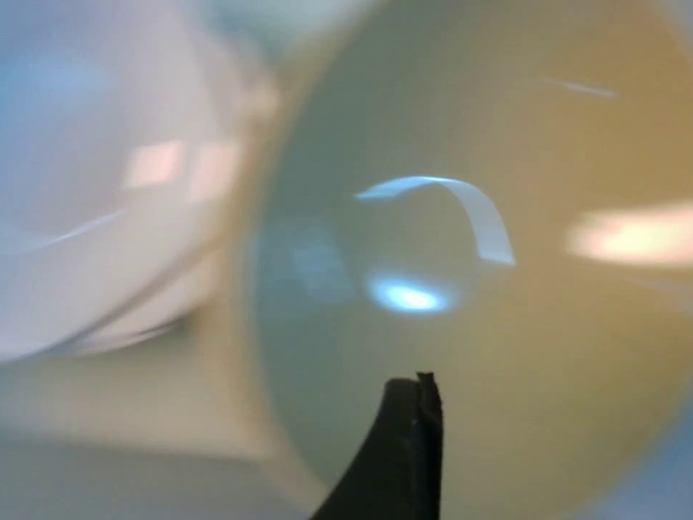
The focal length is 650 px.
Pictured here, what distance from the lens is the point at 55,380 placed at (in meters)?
0.278

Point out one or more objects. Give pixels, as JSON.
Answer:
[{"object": "top bowl", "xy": [493, 217]}]

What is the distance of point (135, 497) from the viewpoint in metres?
0.284

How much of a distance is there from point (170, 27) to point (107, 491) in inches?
7.53

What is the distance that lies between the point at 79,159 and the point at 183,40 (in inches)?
2.36

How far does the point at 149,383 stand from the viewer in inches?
11.29

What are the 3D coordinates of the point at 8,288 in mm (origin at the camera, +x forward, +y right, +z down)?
(247, -124, 11)

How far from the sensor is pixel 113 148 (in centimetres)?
25.5

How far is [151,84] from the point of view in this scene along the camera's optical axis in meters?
0.256

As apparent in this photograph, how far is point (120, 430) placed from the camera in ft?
0.930

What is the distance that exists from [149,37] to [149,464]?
6.92 inches

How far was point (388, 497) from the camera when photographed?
0.084 m

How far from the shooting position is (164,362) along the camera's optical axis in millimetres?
289

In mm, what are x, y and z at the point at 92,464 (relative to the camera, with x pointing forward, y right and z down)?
(280, -107, 86)

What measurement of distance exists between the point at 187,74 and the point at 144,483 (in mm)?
172
